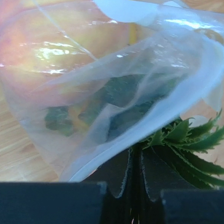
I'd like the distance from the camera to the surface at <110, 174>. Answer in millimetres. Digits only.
87
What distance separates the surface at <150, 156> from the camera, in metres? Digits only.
0.106
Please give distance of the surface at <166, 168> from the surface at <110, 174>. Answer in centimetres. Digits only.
2.2
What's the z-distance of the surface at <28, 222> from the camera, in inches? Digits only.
1.3
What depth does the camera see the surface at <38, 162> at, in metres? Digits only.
0.266
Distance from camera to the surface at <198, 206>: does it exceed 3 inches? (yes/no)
no
